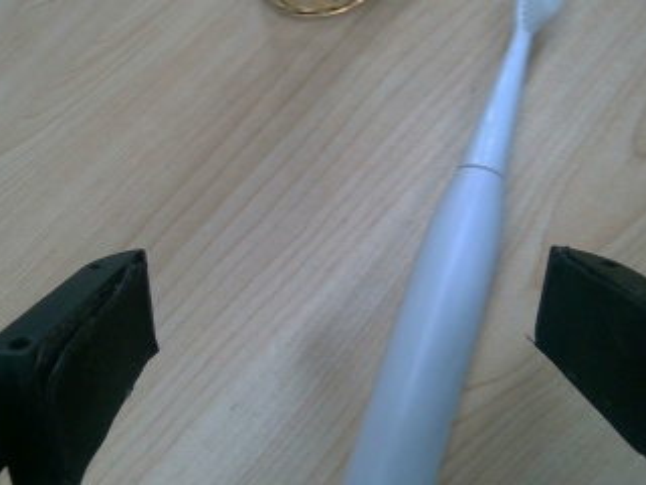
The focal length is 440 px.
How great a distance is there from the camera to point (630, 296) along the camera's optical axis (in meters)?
0.075

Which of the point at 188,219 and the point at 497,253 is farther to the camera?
the point at 188,219

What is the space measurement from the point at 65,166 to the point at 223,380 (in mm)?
131

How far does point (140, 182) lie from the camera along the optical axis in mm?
193

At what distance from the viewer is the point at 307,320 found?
0.161 meters

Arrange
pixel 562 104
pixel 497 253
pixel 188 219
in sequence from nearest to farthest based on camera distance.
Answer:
pixel 497 253 → pixel 562 104 → pixel 188 219

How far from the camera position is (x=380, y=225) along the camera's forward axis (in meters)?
0.165

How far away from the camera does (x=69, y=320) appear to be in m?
0.064

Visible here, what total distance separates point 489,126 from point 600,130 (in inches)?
1.61

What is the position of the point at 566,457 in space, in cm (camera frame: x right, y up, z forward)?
(7.2, -6.4, 13.4)

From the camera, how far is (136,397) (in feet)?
0.547

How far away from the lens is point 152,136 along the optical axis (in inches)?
7.80

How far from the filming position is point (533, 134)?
0.161 m

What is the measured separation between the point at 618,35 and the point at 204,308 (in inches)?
7.28

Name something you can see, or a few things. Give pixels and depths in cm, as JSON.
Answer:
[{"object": "handle", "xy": [437, 334], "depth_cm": 13.0}]

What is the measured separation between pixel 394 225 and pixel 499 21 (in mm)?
93

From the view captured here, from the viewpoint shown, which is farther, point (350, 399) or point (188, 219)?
point (188, 219)

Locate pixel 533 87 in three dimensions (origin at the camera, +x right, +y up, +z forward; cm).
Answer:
(7.8, 5.7, 16.6)
